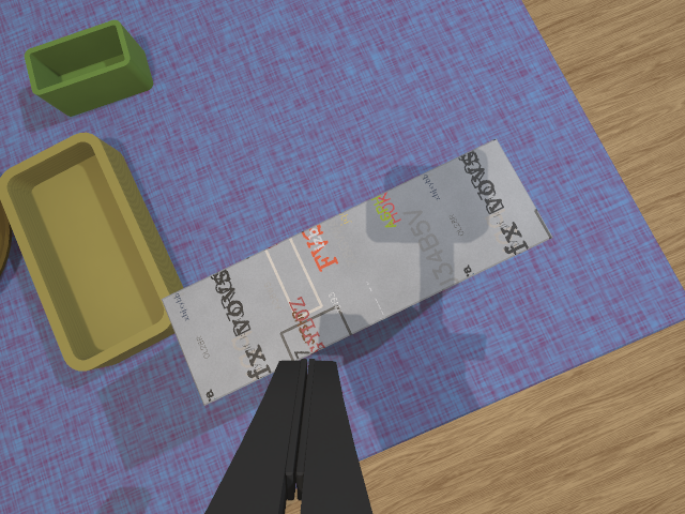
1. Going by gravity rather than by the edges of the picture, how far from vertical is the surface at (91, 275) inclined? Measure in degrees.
90 degrees
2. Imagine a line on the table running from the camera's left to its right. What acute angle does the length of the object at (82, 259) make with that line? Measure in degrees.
62 degrees
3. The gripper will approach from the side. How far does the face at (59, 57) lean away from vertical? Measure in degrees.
0 degrees
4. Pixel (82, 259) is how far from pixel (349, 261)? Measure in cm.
24.0 cm
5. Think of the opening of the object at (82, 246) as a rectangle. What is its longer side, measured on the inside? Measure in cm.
15.3 cm
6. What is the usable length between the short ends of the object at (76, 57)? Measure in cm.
7.1 cm
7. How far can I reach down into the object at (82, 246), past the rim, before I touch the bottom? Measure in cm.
2.2 cm
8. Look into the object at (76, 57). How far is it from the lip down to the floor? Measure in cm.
3.0 cm
